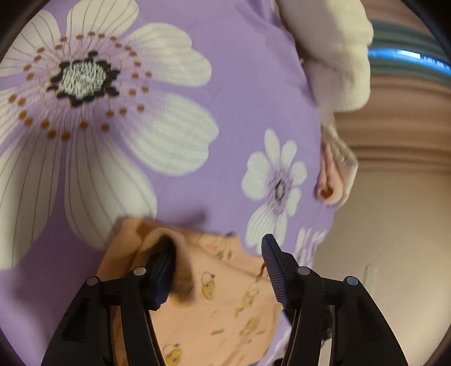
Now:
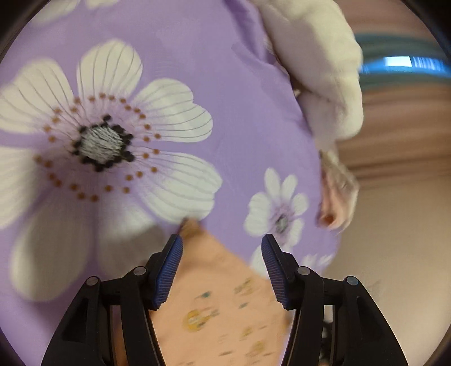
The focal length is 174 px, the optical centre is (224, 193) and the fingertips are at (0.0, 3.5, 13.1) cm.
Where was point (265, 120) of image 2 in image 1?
[267, 80]
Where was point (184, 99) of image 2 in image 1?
[182, 44]
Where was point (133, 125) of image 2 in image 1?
[122, 61]
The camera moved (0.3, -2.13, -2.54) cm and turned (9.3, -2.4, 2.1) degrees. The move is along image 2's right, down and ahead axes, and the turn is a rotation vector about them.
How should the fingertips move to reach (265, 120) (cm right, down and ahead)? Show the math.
In image 1: (267, 80)
Lens distortion: too large to triangulate
Depth by eye ~ 30.8 cm
Right of the camera ~ 7.8 cm
Down from the camera ~ -13.9 cm
Offset = (right, down, depth) - fingertips = (7.8, -13.9, 30.8) - (0.0, 3.5, 13.1) = (7.8, -17.4, 17.7) cm
Is that point where the fingertips would close? no
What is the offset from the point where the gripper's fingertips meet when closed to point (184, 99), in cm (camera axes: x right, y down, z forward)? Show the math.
In image 1: (182, 44)
Lens distortion: too large to triangulate
Depth by eye ~ 17.4 cm
Right of the camera ~ -4.6 cm
Down from the camera ~ -10.7 cm
Offset = (right, down, depth) - fingertips = (-4.6, -10.7, 17.4) - (0.0, 3.5, 13.1) = (-4.6, -14.2, 4.3) cm
Is that point where the fingertips would close? no
